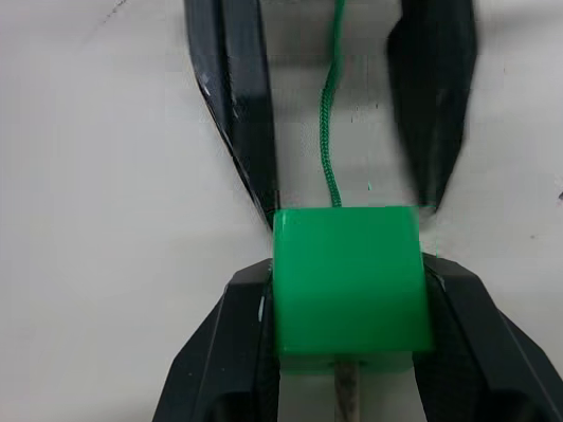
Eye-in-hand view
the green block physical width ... 2.8 cm
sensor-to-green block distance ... 7.5 cm
